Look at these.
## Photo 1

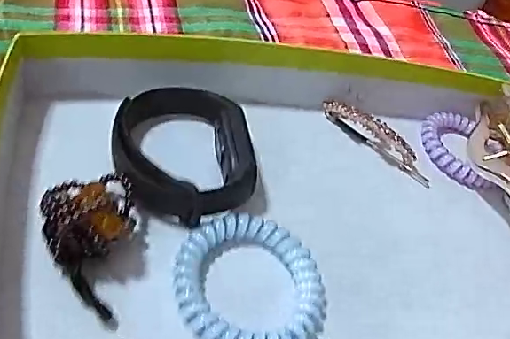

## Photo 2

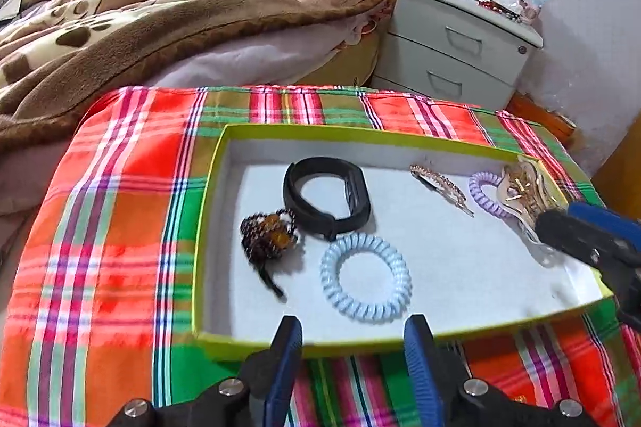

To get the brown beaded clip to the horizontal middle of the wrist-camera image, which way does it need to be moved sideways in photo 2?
left
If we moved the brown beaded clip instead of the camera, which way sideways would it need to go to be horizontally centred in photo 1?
left
